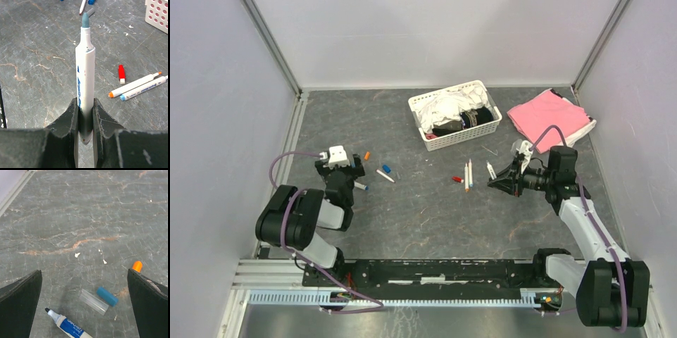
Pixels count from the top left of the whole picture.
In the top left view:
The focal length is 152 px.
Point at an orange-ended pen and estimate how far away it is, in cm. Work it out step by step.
Location: (135, 84)
Opposite edges: (108, 96), (154, 76)
Span in the image = √((154 - 108)² + (96 - 76)²) = 50 px
True span ≈ 9.7 cm
Depth = focal length × true span / span in the image = 152 × 9.7 / 50 = 29.5 cm
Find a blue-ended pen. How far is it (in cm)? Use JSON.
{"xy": [145, 87], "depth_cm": 28.6}
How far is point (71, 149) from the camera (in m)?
0.066
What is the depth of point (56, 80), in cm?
34.2
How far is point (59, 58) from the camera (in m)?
0.366
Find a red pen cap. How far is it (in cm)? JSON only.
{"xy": [121, 73], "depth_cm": 30.3}
